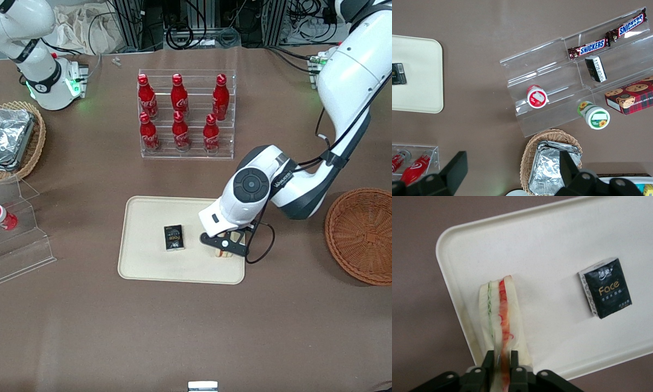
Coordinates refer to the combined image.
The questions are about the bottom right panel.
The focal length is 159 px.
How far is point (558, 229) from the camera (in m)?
0.226
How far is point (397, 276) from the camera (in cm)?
21.2
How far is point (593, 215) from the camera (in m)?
0.228
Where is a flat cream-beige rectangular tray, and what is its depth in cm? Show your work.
Pixel: (555, 249)
Endpoints: (539, 206), (580, 376)
Apparent size = √((580 - 539)² + (376 - 206)²) = 175 px
Physical size ≈ 27.5 cm
Depth = focal length × physical size / apparent size = 159 × 27.5 / 175 = 25.0 cm
